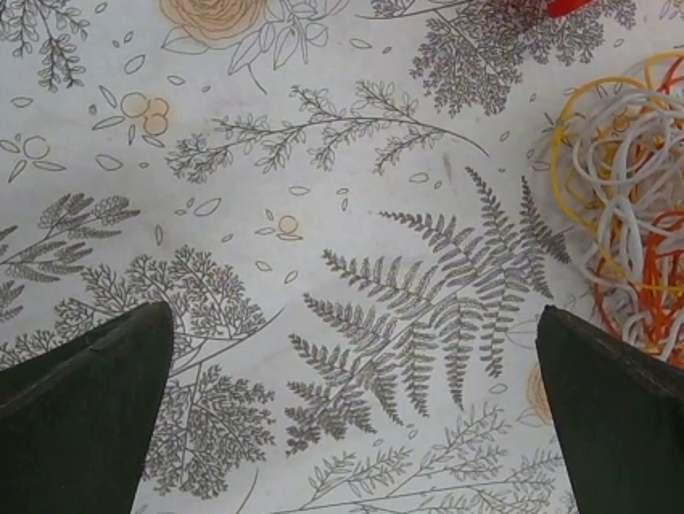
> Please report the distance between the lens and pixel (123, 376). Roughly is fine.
Approx. 12 cm
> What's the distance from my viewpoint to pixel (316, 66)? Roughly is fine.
Approx. 24 cm
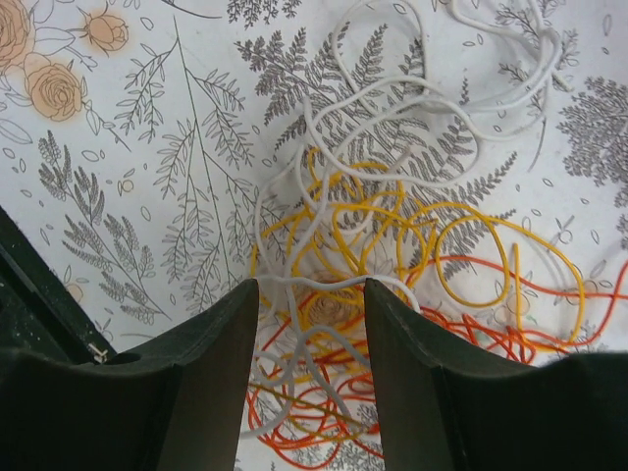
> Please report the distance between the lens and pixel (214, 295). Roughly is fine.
Approx. 20 cm
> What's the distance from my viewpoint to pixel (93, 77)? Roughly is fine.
Approx. 19 cm
